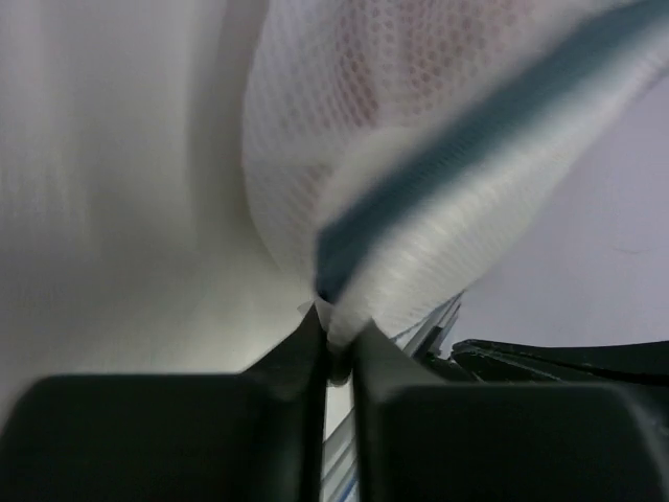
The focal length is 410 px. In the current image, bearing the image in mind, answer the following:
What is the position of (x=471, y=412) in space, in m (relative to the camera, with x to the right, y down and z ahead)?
(0.010, 0.013, 0.032)

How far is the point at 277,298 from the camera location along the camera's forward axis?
0.590 ft

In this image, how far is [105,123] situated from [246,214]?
2.40 inches

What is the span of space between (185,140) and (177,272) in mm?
39

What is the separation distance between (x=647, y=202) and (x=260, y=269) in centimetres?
67.4

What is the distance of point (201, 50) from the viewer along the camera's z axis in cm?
11.4

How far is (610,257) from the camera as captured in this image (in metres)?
0.646

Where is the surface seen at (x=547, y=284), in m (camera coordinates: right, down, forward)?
(0.353, 0.055, 0.695)

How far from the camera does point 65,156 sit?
0.288ft

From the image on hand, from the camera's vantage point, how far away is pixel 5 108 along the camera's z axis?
0.076 m

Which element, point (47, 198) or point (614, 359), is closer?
point (47, 198)

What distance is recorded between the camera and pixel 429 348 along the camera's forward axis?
52.0 centimetres

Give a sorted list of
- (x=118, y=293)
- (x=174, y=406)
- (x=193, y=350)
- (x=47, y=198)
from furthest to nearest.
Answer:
1. (x=193, y=350)
2. (x=118, y=293)
3. (x=47, y=198)
4. (x=174, y=406)

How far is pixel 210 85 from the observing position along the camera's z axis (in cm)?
12.0

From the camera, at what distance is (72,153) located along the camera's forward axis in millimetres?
89

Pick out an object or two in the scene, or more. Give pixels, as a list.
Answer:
- bra (361, 84)

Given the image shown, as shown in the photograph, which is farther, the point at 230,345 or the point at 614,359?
the point at 614,359

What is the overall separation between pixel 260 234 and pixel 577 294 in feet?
2.219
